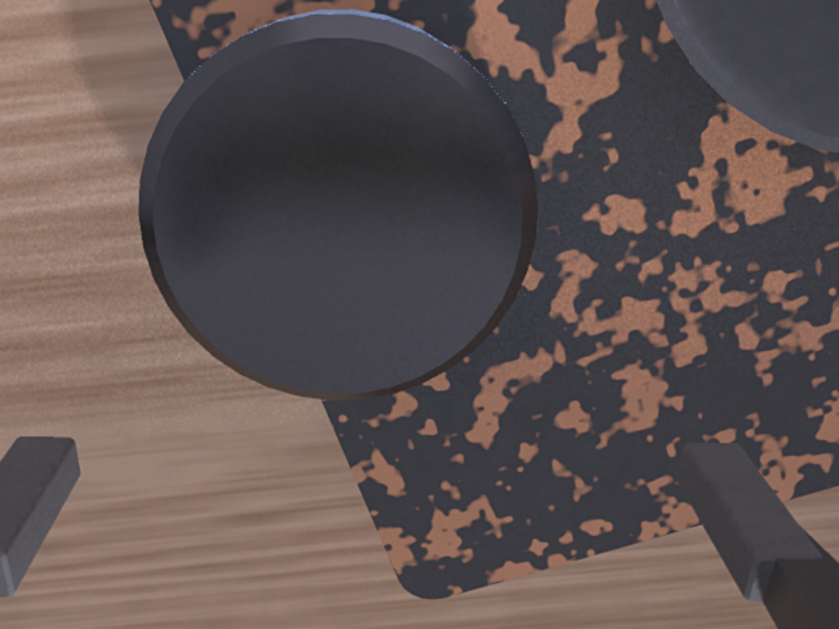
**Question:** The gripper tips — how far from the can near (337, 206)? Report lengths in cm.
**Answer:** 6.0 cm.

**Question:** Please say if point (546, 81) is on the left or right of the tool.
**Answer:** Right, judging by the image.

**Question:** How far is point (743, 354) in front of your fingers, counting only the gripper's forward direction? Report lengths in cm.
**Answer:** About 9.0 cm along the axis.

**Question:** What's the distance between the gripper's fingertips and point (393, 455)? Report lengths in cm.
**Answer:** The fingertips are 10.6 cm from point (393, 455).

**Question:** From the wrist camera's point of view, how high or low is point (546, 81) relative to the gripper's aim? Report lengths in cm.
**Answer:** Offset is 4.4 cm up.

